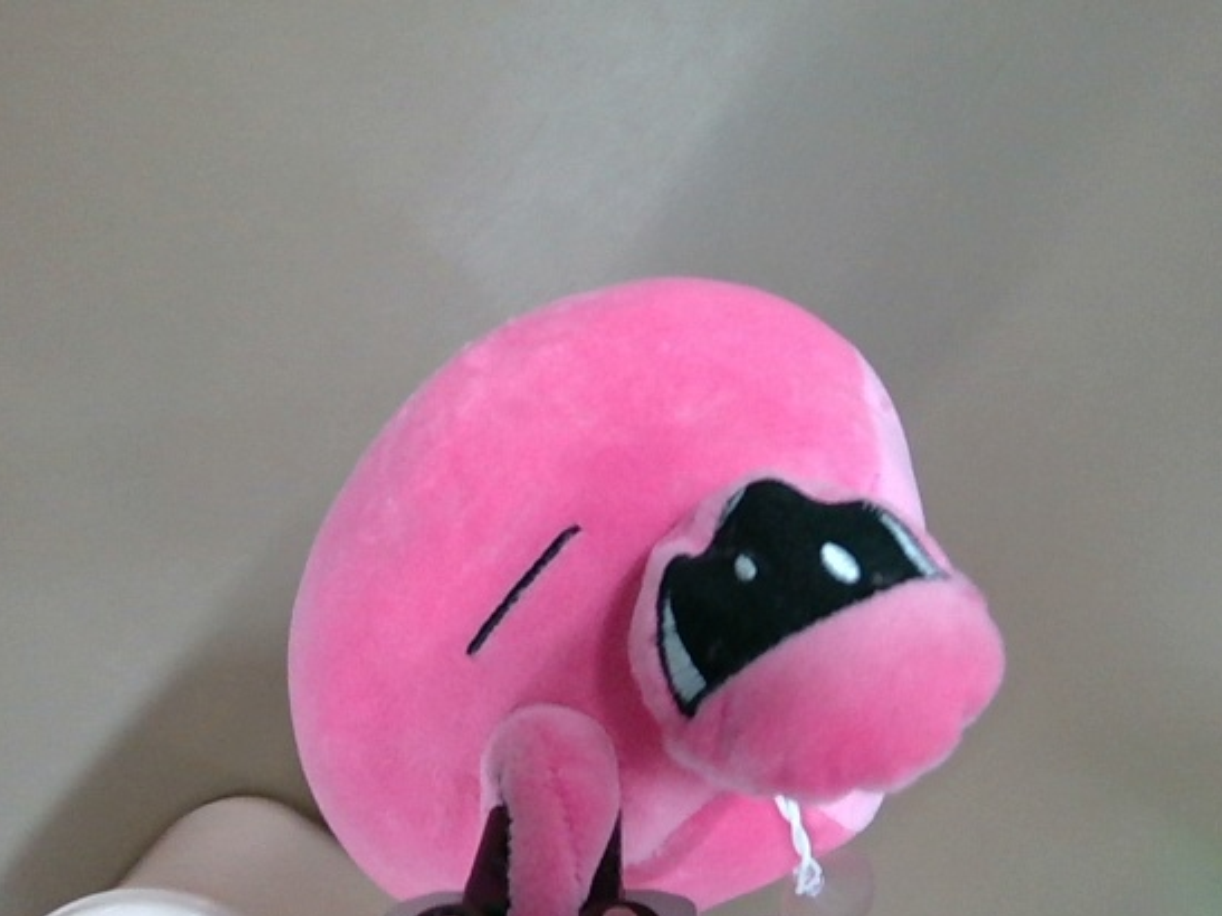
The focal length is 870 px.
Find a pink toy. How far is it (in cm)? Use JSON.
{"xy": [628, 570], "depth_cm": 17.0}
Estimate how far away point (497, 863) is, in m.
0.137
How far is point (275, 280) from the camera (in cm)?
43.0
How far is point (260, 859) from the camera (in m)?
0.414
